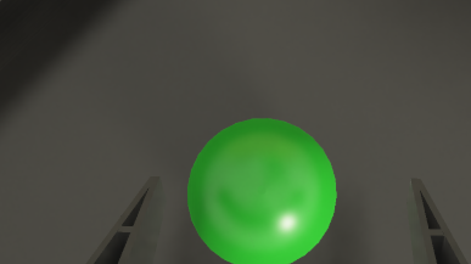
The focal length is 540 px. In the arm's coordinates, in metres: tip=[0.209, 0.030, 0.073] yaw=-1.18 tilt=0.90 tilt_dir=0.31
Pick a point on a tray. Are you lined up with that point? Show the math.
Tray: at (343, 40)
Going straight down, the gripper lands at: (284, 190)
Offset right in the picture ≈ 0.026 m
Offset up in the picture ≈ 0.062 m
Picture right, in the arm's axes = (cos(yaw), sin(yaw)) = (cos(-1.18), sin(-1.18)) = (0.381, -0.925)
Picture up, in the arm's axes = (-sin(yaw), cos(yaw)) = (0.925, 0.381)
Move = offset right · picture right + offset up · picture up = 0.026 · (0.381, -0.925) + 0.062 · (0.925, 0.381) = (0.067, 0.000) m
Target = tip + move = (0.209, 0.030) + (0.067, 0.000) = (0.276, 0.030) m
Length of the move = √(0.067² + 0.000²) = 0.067 m
Lined up (within 0.02 m)? 0.067 ≥ 0.02, so no
